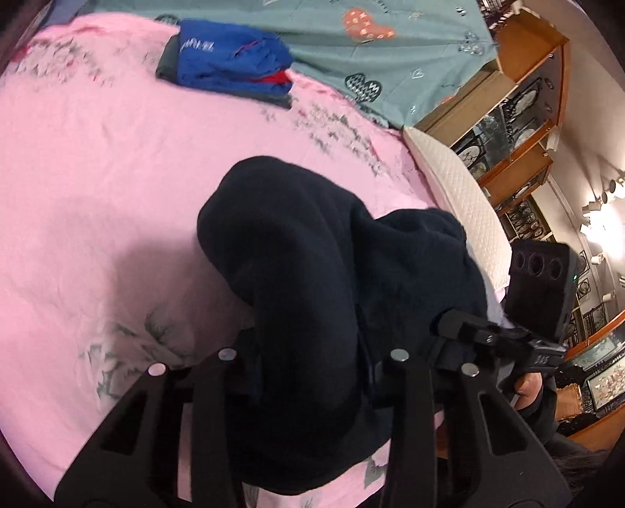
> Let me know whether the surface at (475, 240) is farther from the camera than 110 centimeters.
No
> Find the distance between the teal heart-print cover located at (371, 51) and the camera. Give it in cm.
51.0 centimeters
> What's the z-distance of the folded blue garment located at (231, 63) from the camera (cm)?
25.7 centimeters
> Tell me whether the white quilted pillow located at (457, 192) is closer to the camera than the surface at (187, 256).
No
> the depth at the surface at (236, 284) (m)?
0.108 meters
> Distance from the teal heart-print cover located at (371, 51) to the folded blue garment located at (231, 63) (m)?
0.493 meters
